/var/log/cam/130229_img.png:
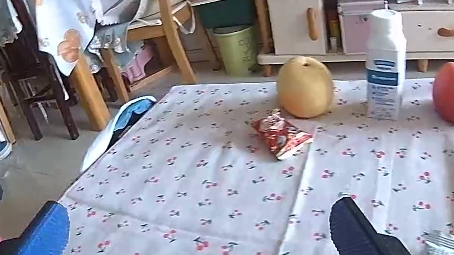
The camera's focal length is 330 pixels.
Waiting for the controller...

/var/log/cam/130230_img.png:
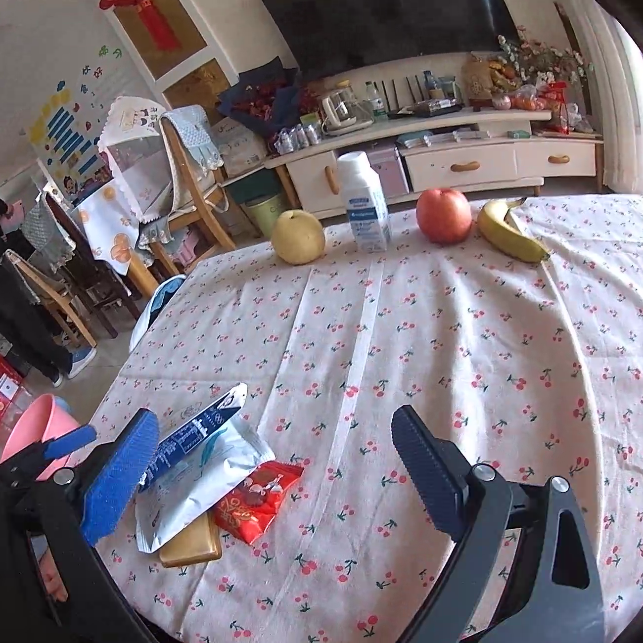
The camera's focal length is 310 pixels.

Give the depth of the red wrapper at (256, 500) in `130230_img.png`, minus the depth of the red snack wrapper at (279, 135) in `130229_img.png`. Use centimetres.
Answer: -19.6 cm
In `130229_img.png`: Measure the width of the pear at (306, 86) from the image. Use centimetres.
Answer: 7.6 cm
